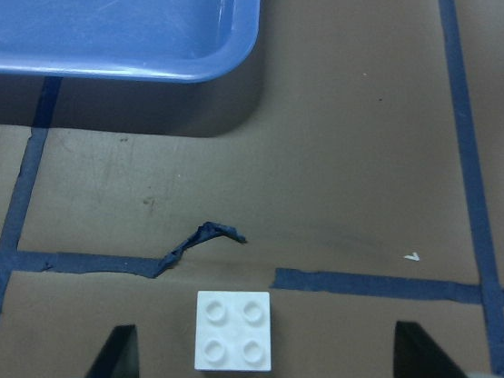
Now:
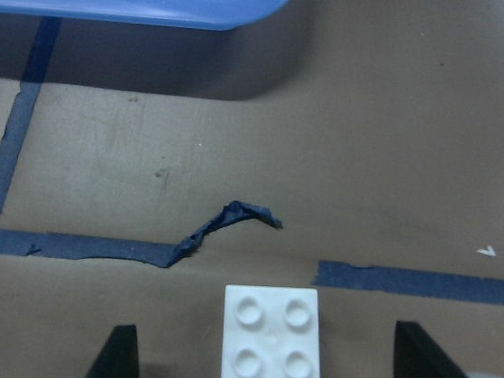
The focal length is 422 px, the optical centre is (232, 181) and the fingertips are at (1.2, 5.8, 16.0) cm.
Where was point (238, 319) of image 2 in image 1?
[207, 317]
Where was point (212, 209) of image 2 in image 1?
[189, 229]
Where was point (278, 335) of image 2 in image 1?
[238, 329]
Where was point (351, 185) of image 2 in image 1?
[303, 206]
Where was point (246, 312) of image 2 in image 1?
[213, 311]
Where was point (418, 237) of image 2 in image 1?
[356, 247]
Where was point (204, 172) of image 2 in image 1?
[183, 198]
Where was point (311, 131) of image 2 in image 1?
[270, 161]
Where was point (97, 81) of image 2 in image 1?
[94, 125]
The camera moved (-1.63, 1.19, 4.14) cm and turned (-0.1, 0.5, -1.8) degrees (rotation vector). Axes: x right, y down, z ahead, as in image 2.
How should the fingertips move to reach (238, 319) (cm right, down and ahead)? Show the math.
Same point in image 1: (207, 317)
Lens distortion: small
With the camera's turn undone = (207, 317) rotated by (0.1, -0.5, 1.8) degrees = (199, 315)
Parallax in x = 199 − 238 = -39 px
Pixels from centre = 199 − 232 = -33 px
Depth = (focal length × move right − pixels from centre × move ahead) ÷ parallax = (422 × (-1.63) − (-33) × 4.14) ÷ (-39) = (-687.86 − (-136.62)) ÷ (-39) = -551.24 ÷ (-39) = 14.1 cm
Right of the camera = (x − centre x) × depth ÷ focal length = (238 − 232) × 14.1 ÷ 422 = 0.2 cm
Down from the camera = (y − centre y) × depth ÷ focal length = (319 − 181) × 14.1 ÷ 422 = 4.6 cm
Offset = (right, down, depth) − fingertips = (0.2, 4.6, 14.1) − (1.2, 5.8, 16.0) = (-1.0, -1.2, -1.9) cm
Between the fingers? maybe
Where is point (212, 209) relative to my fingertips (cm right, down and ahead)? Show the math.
Same point in image 1: (189, 229)
Lens distortion: small
With the camera's turn undone = (189, 229) rotated by (0.1, -0.5, 1.8) degrees = (184, 227)
Parallax in x = 184 − 212 = -28 px
Pixels from centre = 184 − 232 = -48 px
Depth = (focal length × move right − pixels from centre × move ahead) ÷ parallax = (422 × (-1.63) − (-48) × 4.14) ÷ (-28) = (-687.86 − (-198.72)) ÷ (-28) = -489.14 ÷ (-28) = 17.5 cm
Right of the camera = (x − centre x) × depth ÷ focal length = (212 − 232) × 17.5 ÷ 422 = -0.8 cm
Down from the camera = (y − centre y) × depth ÷ focal length = (209 − 181) × 17.5 ÷ 422 = 1.2 cm
Offset = (right, down, depth) − fingertips = (-0.8, 1.2, 17.5) − (1.2, 5.8, 16.0) = (-2.0, -4.6, 1.5) cm
Between the fingers? no
